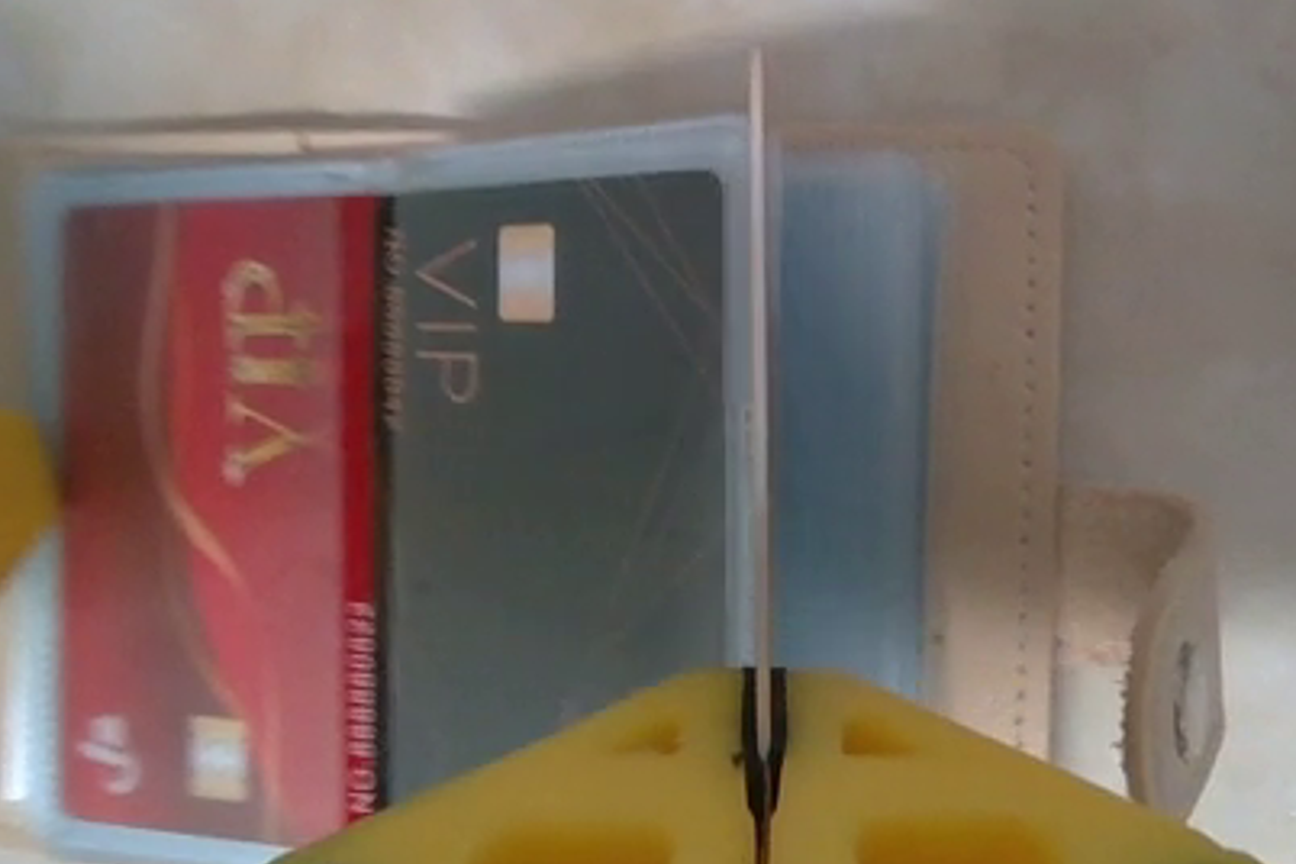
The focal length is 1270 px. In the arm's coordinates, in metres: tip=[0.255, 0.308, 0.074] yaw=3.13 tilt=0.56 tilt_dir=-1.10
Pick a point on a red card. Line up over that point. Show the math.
Red card: pixel (220, 314)
Going straight down, the gripper lands at: (902, 578)
Gap right in the image ≈ -0.090 m
Gap up in the image ≈ 0.031 m
Image right, in the arm's axes = (cos(yaw), sin(yaw)) = (cos(3.13), sin(3.13)) = (-1.000, 0.012)
Image up, in the arm's axes = (-sin(yaw), cos(yaw)) = (-0.012, -1.000)
Move = gap right × image right + gap up × image up = -0.090 × (-1.000, 0.012) + 0.031 × (-0.012, -1.000) = (0.090, -0.032) m
New position = tip + move = (0.255, 0.308) + (0.090, -0.032) = (0.345, 0.276) m
Length of the move = √(0.090² + (-0.032)²) = 0.096 m
Lined up before the move (within 0.02 m)? 0.096 ≥ 0.02, so no
